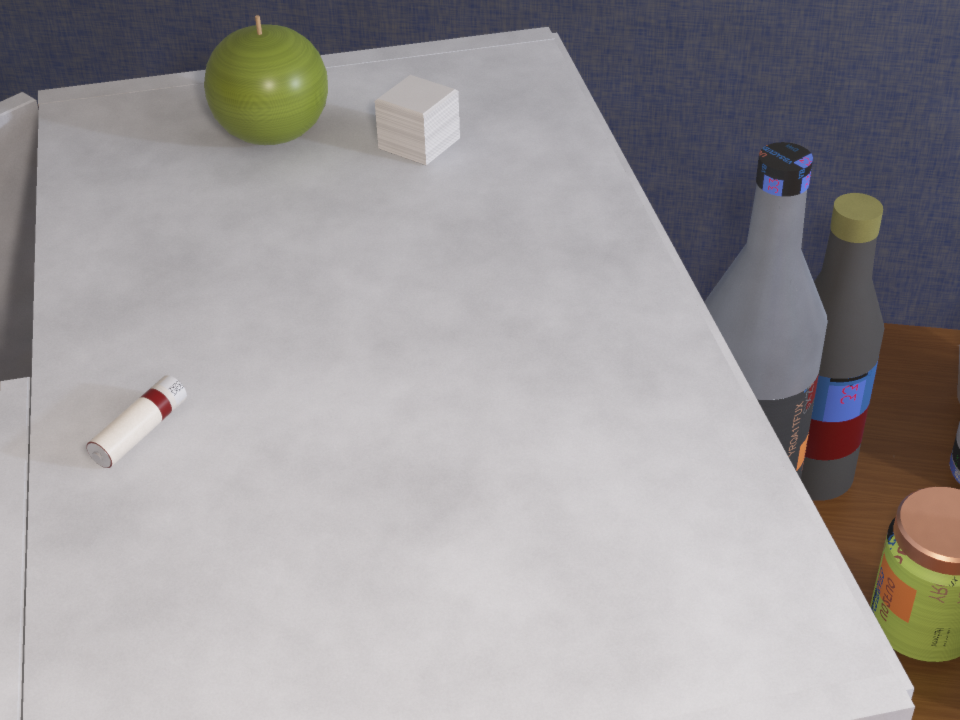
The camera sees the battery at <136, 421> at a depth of 62.9cm.
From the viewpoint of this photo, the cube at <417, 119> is 78.2cm away.
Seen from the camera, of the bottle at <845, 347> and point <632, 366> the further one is the bottle at <845, 347>.
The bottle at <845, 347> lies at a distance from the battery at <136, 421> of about 49.6cm.
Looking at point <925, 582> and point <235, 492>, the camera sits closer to point <235, 492>.
